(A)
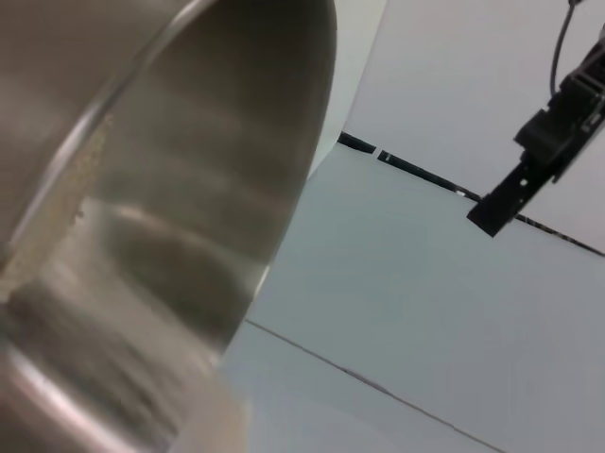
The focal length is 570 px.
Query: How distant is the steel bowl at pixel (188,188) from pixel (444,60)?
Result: 58.7 centimeters.
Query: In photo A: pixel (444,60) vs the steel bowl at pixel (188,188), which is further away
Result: Pixel (444,60).
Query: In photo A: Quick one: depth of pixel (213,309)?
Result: 30.3 centimeters.
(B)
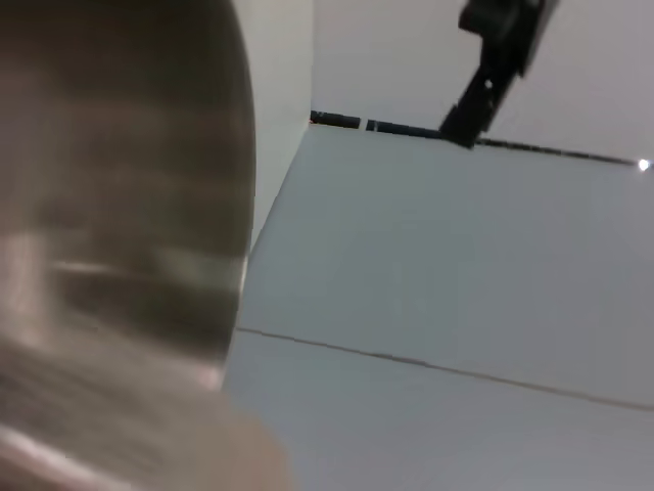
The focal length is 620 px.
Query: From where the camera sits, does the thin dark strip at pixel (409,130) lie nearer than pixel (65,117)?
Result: No.
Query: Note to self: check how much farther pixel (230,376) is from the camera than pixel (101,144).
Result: 29.2 centimeters.
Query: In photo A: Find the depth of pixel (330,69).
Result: 23.3 centimeters.
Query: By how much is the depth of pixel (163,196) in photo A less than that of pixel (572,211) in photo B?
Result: 45.8 centimeters.
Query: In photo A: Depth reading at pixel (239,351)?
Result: 56.2 centimeters.
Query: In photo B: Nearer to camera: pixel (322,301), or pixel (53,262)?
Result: Pixel (53,262).
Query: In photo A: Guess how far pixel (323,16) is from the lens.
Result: 20.5 centimeters.
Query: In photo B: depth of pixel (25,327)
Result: 26.5 centimeters.
